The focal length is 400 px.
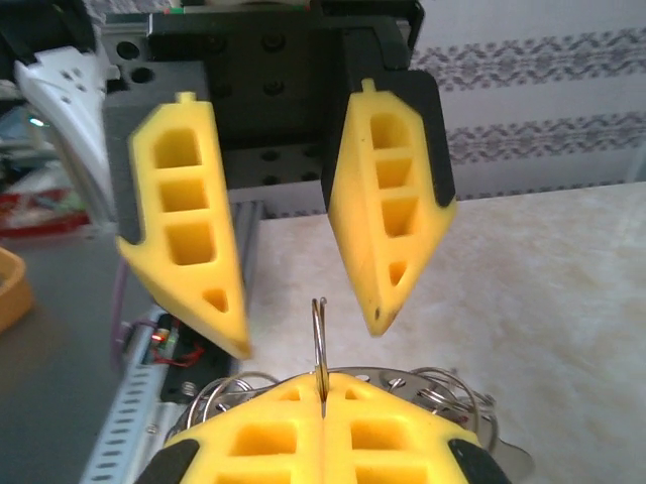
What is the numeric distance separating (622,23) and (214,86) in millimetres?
744

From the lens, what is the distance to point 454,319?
1.549 feet

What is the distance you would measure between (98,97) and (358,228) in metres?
0.36

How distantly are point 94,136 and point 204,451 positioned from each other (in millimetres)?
381

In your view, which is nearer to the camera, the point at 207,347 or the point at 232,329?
the point at 232,329

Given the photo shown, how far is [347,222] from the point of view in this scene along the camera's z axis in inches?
4.94

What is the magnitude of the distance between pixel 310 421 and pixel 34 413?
48.2 cm

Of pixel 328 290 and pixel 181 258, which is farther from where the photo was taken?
pixel 328 290

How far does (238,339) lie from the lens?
0.306ft

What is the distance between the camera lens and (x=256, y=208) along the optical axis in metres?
0.72

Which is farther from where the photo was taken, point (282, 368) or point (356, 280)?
point (282, 368)

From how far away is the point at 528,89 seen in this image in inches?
25.65

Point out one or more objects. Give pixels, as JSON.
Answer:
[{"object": "keyring", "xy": [320, 328]}]

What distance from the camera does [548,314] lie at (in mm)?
465

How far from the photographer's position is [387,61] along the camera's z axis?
4.49 inches

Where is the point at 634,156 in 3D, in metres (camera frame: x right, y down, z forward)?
(0.582, -0.168, 0.734)

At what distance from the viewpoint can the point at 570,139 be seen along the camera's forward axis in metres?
0.71

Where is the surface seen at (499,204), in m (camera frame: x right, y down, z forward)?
(0.298, -0.071, 0.669)
